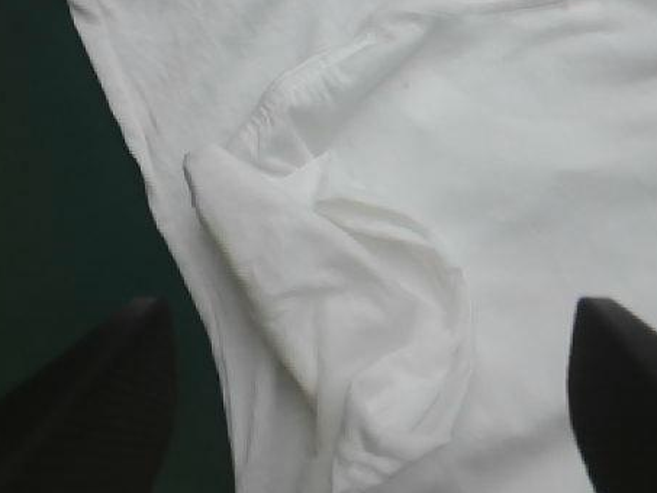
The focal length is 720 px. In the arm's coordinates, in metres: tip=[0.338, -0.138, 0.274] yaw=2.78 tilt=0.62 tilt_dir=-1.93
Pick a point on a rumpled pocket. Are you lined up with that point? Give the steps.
Rumpled pocket: at (350, 328)
Spot straight below the gripper: (378, 349)
Offset right in the picture ≈ -0.010 m
Offset up in the picture ≈ 0.008 m
Picture right, in the arm's axes = (cos(yaw), sin(yaw)) = (cos(2.78), sin(2.78)) = (-0.935, 0.354)
Picture up, in the arm's axes = (-sin(yaw), cos(yaw)) = (-0.354, -0.935)
Move = offset right * picture right + offset up * picture up = -0.010 * (-0.935, 0.354) + 0.008 * (-0.354, -0.935) = (0.007, -0.011) m
New position = tip + move = (0.338, -0.138) + (0.007, -0.011) = (0.345, -0.149) m
Length of the move = sqrt(0.007^2 + (-0.011)^2) = 0.013 m
Lined up (within 0.02 m)? 0.013 < 0.02, so yes
